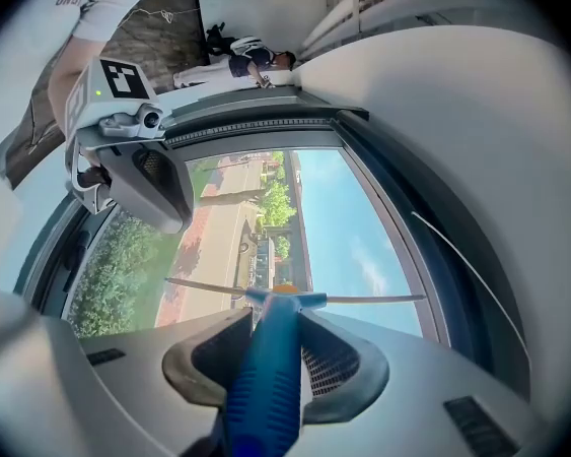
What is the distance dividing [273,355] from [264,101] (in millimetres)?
2337

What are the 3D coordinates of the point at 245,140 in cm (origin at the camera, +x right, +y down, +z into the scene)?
(-11.9, -27.3, 42.9)

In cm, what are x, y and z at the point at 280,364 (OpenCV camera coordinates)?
(-0.2, 6.8, 6.1)

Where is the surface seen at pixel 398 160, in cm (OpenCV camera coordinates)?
(18.0, -10.8, 20.6)

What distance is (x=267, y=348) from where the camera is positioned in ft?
0.226

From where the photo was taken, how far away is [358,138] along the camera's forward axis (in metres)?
0.297

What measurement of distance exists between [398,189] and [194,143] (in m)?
0.554

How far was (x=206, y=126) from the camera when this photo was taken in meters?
0.403

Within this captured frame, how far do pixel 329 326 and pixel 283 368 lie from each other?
0.032m

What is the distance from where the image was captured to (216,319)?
73 mm

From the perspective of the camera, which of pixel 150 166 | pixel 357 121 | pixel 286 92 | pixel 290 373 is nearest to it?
pixel 290 373

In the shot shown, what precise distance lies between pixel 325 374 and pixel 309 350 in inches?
0.69

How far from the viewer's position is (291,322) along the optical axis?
9.2cm

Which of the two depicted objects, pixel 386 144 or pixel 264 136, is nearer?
pixel 386 144

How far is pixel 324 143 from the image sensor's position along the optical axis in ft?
1.484

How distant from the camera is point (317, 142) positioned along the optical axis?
0.450 m

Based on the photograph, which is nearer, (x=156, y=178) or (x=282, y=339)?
(x=282, y=339)

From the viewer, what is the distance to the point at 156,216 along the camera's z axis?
0.346ft

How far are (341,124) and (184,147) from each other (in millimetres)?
491

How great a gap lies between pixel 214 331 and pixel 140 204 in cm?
11.5

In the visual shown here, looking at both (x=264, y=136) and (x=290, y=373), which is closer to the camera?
(x=290, y=373)

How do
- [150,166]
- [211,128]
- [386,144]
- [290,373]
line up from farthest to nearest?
1. [211,128]
2. [386,144]
3. [150,166]
4. [290,373]

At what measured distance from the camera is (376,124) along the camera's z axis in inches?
14.80
